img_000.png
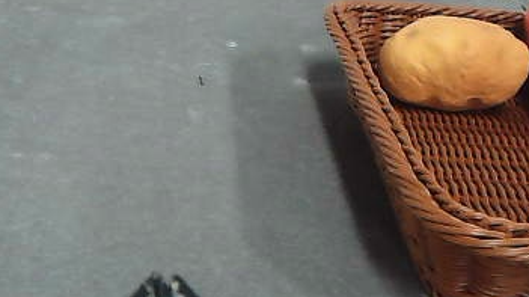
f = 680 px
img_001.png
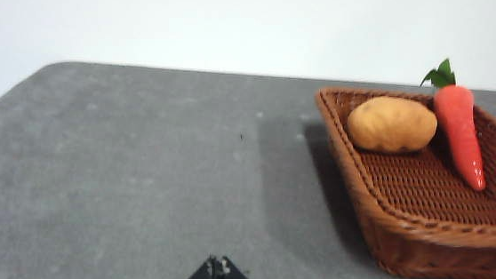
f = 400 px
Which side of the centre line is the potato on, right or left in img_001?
Right

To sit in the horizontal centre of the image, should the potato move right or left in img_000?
Left

